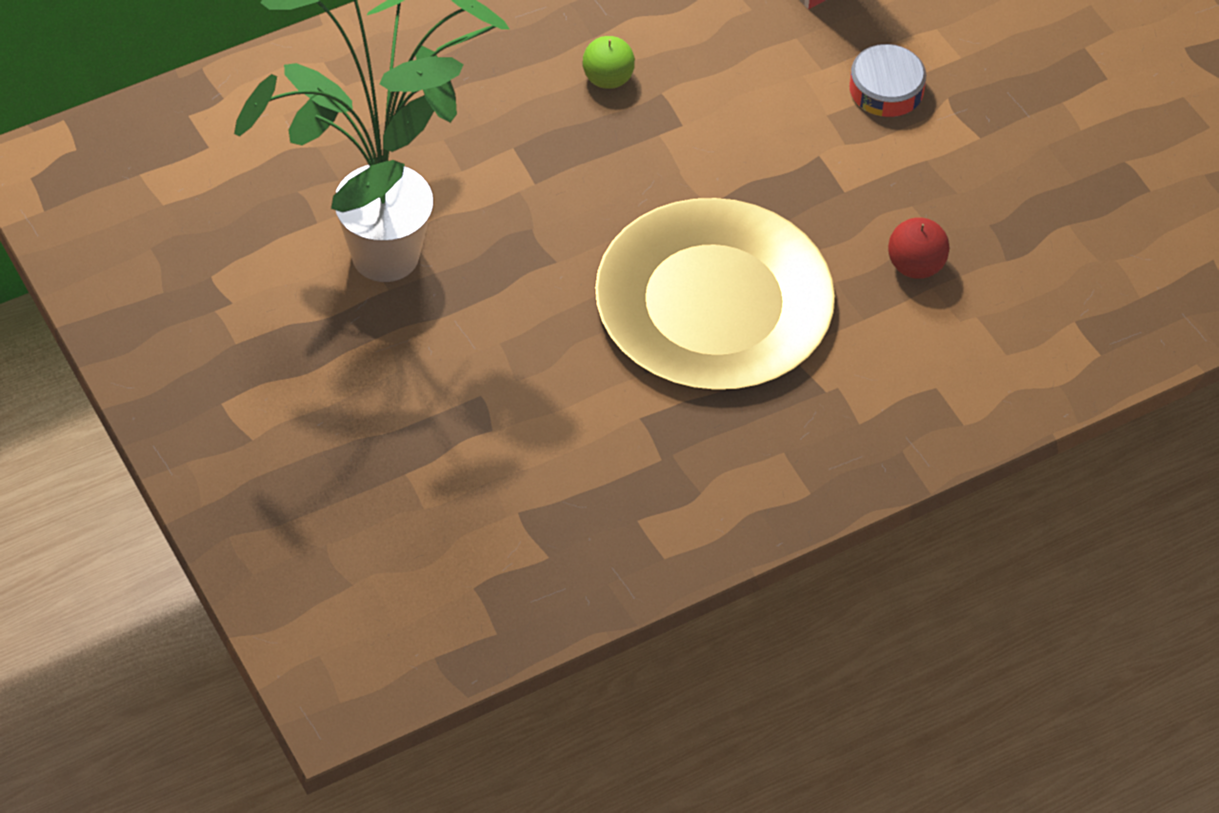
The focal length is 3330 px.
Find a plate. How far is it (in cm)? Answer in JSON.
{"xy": [715, 293], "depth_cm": 361.2}
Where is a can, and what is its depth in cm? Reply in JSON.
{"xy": [888, 80], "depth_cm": 375.4}
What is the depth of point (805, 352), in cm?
355.5
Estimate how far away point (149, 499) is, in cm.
344.3
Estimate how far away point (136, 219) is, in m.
3.650
